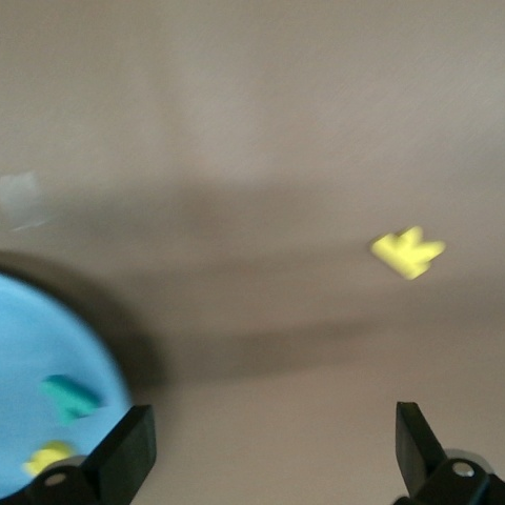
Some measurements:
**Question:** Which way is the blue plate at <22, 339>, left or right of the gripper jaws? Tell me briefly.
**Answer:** left

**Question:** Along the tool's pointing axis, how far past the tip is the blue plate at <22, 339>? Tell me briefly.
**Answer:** The blue plate at <22, 339>: 80 mm.

